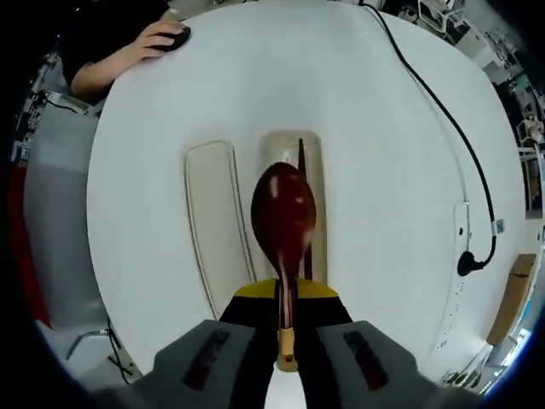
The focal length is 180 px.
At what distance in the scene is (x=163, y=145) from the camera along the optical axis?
0.561 ft

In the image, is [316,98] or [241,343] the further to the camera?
[316,98]

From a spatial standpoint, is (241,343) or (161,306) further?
(161,306)

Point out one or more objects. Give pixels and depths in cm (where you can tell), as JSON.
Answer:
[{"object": "round white table", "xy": [383, 170], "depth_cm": 16.0}, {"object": "black cable", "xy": [445, 111]}, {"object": "dark brown spoon", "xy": [283, 216], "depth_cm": 11.6}, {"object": "power strip", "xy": [461, 240]}, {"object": "open beige cutlery case", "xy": [277, 146], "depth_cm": 16.4}]

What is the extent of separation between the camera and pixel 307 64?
0.569 ft

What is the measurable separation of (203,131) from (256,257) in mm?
139

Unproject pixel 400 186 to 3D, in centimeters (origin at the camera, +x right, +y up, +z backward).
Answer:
(12.6, 1.4, -15.8)

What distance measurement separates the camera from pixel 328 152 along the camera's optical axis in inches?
6.43

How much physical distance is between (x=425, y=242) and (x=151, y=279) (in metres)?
0.323

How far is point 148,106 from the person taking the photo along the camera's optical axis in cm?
17.8

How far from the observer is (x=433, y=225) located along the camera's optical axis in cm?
15.3

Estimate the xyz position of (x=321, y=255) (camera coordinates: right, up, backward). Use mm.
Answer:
(37, -50, -155)

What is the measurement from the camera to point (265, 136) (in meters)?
0.166

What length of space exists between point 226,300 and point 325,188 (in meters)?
0.146

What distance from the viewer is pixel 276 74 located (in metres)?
0.173

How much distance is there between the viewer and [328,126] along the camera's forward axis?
0.543 feet

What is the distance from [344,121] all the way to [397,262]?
0.158 meters
